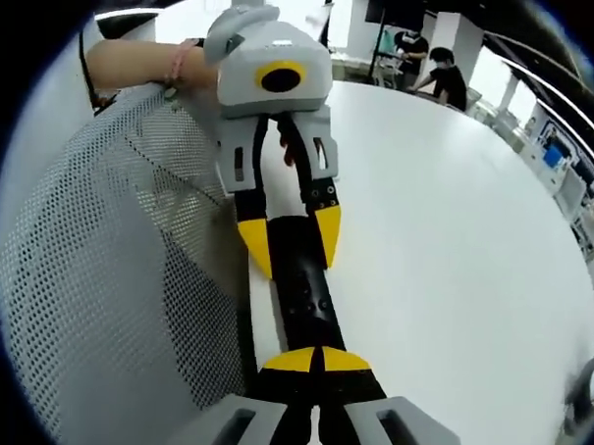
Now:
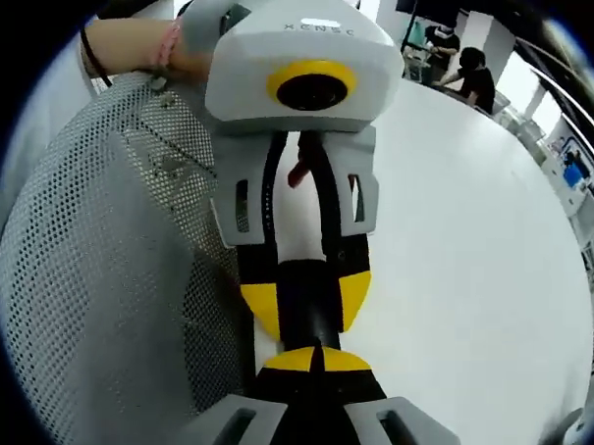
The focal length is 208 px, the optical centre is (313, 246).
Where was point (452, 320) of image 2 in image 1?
[434, 269]
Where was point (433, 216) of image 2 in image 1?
[403, 188]
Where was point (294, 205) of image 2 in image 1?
[279, 188]
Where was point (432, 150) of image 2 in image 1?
[401, 141]
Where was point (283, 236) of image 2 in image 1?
[272, 209]
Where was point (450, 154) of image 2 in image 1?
[418, 143]
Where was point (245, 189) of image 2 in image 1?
[241, 153]
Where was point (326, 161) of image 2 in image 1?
[297, 131]
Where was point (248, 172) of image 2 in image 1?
[243, 141]
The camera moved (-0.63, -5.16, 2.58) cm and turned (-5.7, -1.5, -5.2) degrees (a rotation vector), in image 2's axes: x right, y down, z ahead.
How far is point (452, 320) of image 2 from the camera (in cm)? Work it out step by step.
In image 1: (434, 269)
Lens distortion: too large to triangulate
Depth by eye ≈ 15.1 cm
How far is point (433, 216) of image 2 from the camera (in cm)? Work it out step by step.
In image 1: (403, 188)
Lens distortion: too large to triangulate
Depth by eye ≈ 20.2 cm
